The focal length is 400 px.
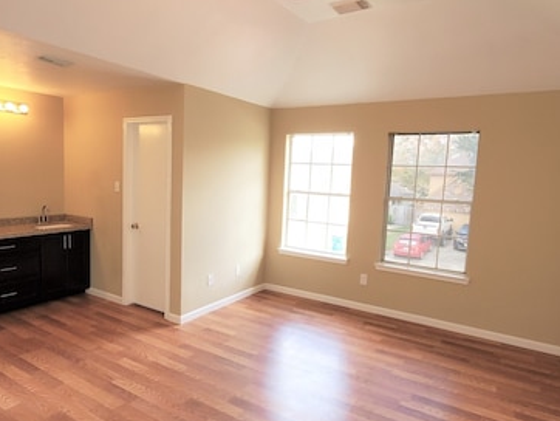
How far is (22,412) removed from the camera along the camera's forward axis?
243 cm

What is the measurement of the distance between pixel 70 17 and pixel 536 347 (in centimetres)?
474

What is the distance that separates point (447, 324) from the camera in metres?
4.27

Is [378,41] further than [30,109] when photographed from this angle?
No

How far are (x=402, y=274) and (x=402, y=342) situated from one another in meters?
0.84

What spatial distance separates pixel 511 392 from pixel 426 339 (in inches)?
38.1

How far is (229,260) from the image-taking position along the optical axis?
15.3 feet

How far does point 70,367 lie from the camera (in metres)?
3.01

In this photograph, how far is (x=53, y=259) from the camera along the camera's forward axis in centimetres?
433

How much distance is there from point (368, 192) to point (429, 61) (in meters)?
1.48

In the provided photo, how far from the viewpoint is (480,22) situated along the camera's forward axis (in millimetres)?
3285

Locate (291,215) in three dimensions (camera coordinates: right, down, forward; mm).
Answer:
(135, 75, 5263)

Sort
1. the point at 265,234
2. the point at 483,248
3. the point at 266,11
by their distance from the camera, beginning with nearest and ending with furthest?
the point at 266,11 < the point at 483,248 < the point at 265,234

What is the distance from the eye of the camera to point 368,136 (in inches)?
181

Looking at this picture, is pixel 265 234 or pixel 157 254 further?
pixel 265 234

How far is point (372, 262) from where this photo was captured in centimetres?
463

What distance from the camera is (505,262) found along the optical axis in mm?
3990

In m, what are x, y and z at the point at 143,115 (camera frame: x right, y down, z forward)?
(-1.44, -0.99, 4.09)

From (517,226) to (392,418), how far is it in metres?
2.32

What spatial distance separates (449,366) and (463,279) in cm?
106

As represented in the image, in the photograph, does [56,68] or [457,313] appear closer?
[56,68]

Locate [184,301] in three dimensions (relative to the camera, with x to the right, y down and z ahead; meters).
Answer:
(-0.99, 0.94, 4.03)

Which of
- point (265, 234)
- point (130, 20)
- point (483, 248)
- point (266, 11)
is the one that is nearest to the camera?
point (130, 20)
